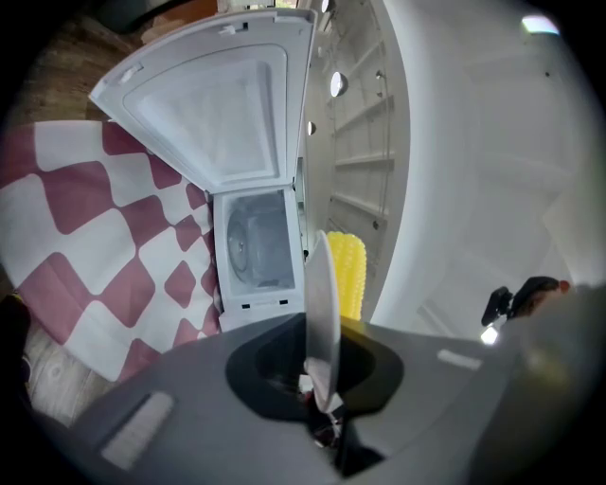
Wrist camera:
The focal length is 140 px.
| the corn at (348, 275) distance to camera (centimetres) | 11.7 |
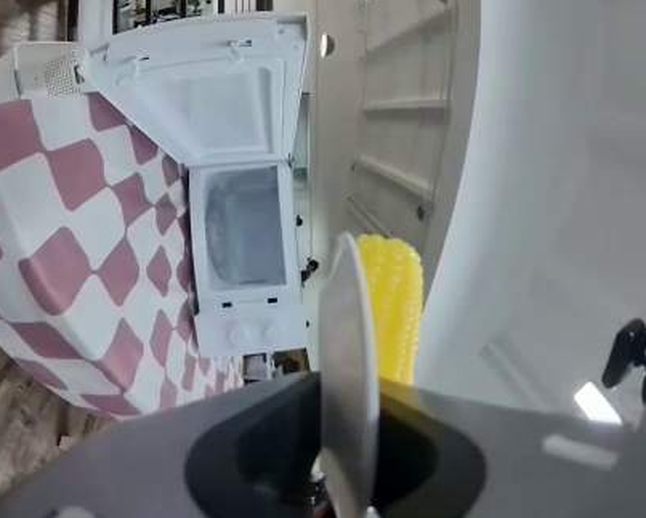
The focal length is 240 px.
| the plate at (348, 358) distance to camera (centimetres) | 9.0 |
